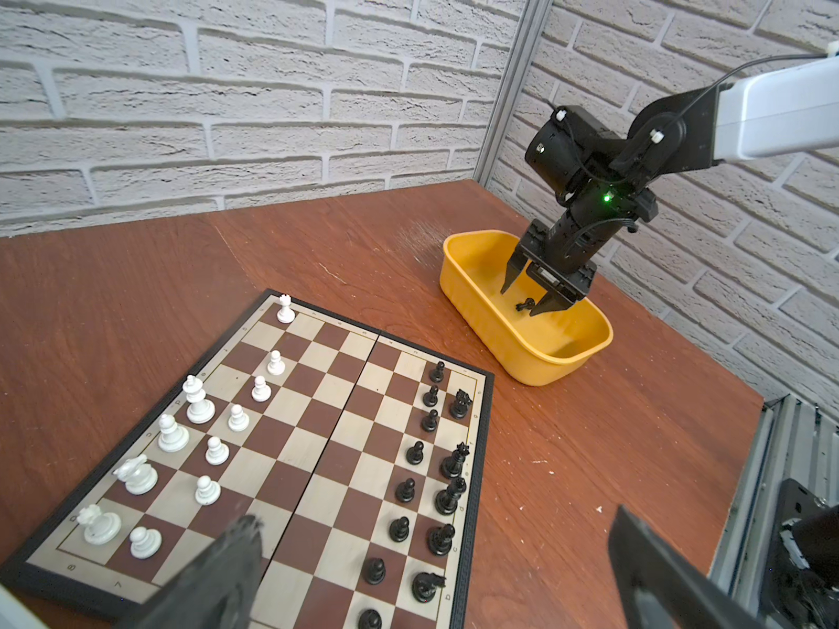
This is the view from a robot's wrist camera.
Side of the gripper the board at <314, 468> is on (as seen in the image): left
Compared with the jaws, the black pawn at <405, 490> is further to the left in the image.
